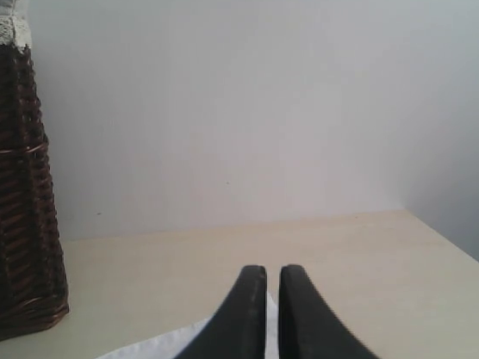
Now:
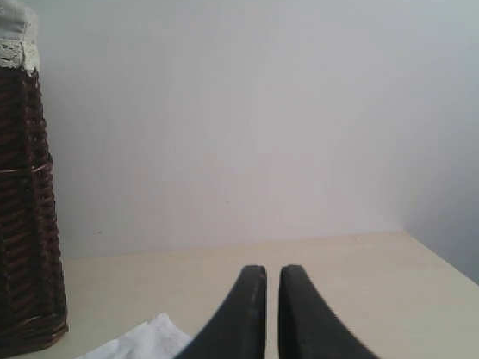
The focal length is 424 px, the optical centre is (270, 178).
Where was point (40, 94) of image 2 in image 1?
[32, 72]
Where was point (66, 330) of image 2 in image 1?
[67, 311]
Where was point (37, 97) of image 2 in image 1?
[30, 75]
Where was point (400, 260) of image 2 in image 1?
[401, 239]
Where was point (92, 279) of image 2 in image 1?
[92, 260]
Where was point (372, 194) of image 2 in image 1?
[373, 173]
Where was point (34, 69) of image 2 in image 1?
[26, 45]
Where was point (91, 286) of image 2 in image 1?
[92, 267]
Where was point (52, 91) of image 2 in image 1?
[46, 70]
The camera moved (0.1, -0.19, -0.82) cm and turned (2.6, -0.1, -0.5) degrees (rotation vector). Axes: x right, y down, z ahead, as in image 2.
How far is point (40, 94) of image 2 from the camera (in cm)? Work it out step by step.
In image 1: (32, 72)
Lens distortion: small
Without the rotation = (32, 72) rotated by (-2.6, 0.1, 0.5) degrees = (36, 90)
Shift in x = 36 - 40 = -4 px, too small to triangulate
Depth ≈ 44.3 cm
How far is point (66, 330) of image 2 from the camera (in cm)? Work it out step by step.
In image 1: (67, 311)
Lens distortion: small
Without the rotation = (67, 311) rotated by (-2.6, 0.1, 0.5) degrees = (64, 331)
Shift in x = 64 - 66 = -2 px, too small to triangulate
Depth ≈ 50.8 cm
